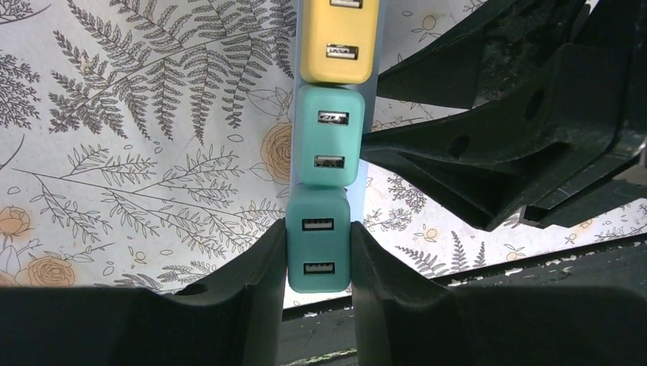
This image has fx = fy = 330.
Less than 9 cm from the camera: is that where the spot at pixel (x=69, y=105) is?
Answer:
No.
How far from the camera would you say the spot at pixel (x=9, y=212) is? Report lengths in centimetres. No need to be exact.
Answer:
19
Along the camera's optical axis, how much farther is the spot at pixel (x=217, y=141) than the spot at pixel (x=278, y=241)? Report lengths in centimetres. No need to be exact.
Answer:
8
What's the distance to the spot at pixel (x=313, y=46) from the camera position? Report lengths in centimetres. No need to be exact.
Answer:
12
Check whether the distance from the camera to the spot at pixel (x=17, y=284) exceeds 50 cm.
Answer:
No.
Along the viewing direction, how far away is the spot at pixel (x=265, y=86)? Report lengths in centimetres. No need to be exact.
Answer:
19
